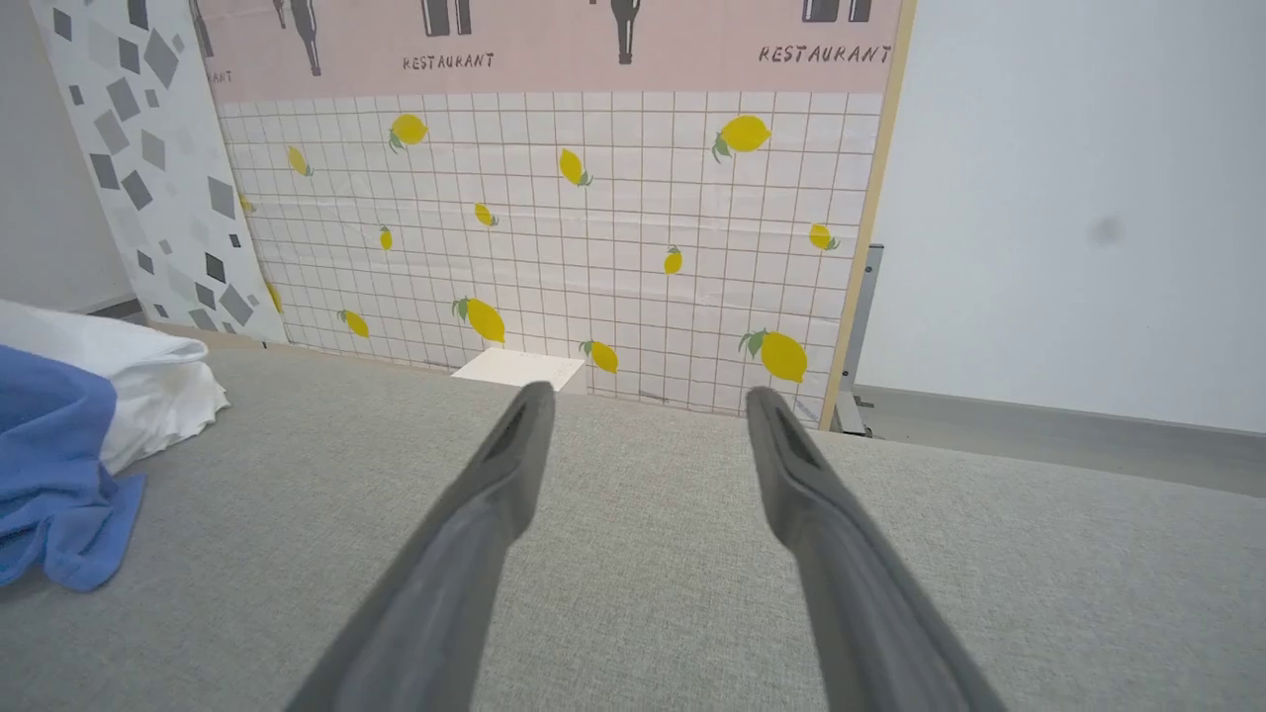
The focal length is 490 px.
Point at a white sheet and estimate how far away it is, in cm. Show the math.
Location: (520, 367)
Endpoints: (469, 361), (581, 377)
Size in the image = sqrt((581 - 469)**2 + (377 - 361)**2) = 113 px
True size ~ 23.1 cm
Distance from the camera = focal length * true size / size in the image = 490 * 23.1 / 113 = 100.2 cm
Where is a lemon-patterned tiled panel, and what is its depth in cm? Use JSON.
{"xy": [592, 199], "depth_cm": 83.3}
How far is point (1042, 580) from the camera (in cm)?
23.7
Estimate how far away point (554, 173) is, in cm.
83.3
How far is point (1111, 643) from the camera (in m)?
0.204
